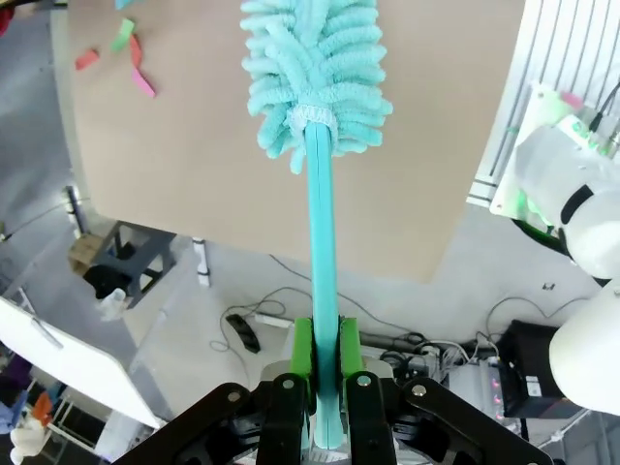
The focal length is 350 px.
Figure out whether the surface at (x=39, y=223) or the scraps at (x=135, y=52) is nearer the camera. The scraps at (x=135, y=52)
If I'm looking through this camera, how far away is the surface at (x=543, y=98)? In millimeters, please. Approximately 430 mm
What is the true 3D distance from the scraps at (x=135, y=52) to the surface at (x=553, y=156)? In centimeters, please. Approximately 59.1 cm
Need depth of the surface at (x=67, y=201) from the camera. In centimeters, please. Approximately 185.3 cm
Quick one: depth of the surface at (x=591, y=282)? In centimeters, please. Approximately 142.6 cm
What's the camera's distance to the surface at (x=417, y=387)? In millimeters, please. Approximately 98 mm
